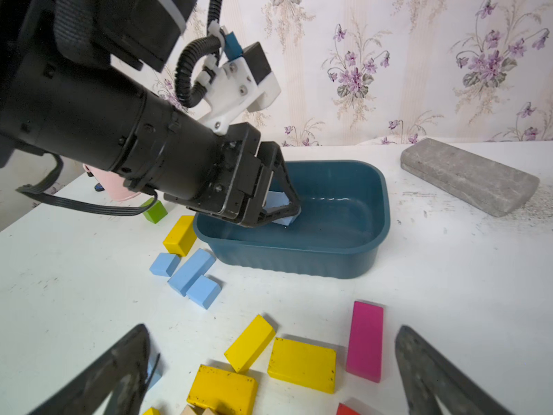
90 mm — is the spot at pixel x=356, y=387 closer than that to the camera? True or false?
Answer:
false
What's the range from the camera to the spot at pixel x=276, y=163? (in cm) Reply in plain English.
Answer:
The spot at pixel x=276, y=163 has a depth from the camera of 19.7 cm.
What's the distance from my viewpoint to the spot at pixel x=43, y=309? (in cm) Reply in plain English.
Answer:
The distance from the camera to the spot at pixel x=43, y=309 is 33.4 cm.
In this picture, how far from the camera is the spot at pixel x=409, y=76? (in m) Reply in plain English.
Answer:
From the viewpoint of this photo, the spot at pixel x=409, y=76 is 0.449 m away.
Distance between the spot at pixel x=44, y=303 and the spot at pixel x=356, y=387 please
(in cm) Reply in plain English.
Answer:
The distance from the spot at pixel x=44, y=303 to the spot at pixel x=356, y=387 is 43.8 cm.
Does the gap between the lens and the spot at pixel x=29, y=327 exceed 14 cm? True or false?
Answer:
true
